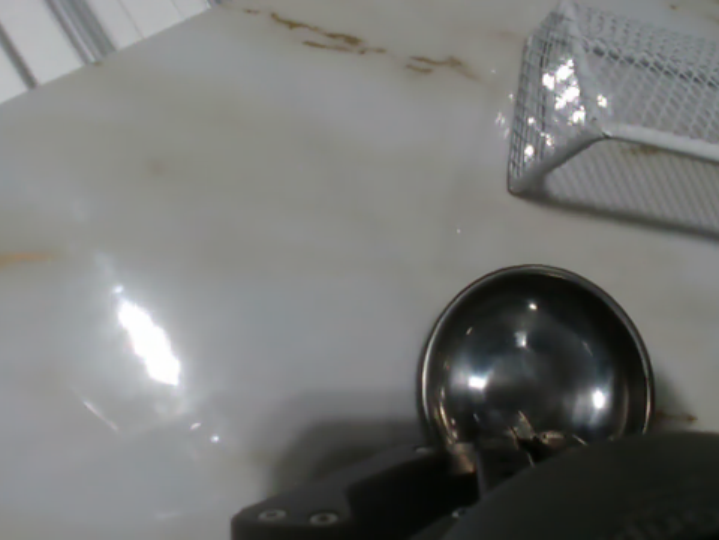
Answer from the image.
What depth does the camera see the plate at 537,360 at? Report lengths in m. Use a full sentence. In camera coordinates, the plate at 537,360 has a depth of 0.214 metres.
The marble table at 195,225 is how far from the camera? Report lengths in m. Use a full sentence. Along the camera's viewing axis, the marble table at 195,225 is 0.213 metres out.
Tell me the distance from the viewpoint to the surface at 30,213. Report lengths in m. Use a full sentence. Looking through the camera, the surface at 30,213 is about 0.205 metres away.
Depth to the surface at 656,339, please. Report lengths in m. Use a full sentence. The range from the camera to the surface at 656,339 is 0.236 metres.
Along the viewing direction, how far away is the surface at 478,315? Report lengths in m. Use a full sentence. The picture puts the surface at 478,315 at a depth of 0.213 metres.
